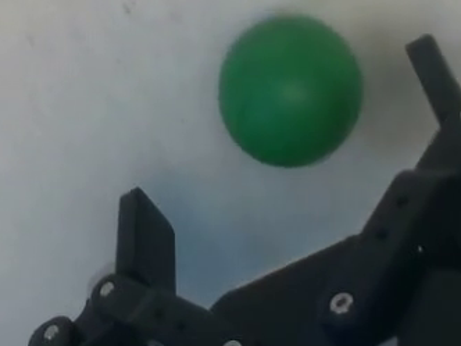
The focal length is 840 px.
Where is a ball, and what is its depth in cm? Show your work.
Position in the image: (292, 89)
Edge pixels: (236, 143), (342, 37)
Size in the image = √((342 − 236)² + (143 − 37)²) = 150 px
Physical size ≈ 4.2 cm
Distance from the camera = focal length × physical size ÷ size in the image = 840 × 4.2 ÷ 150 = 23.5 cm
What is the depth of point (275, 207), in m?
0.312
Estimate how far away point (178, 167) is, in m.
0.301
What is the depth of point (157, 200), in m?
0.313
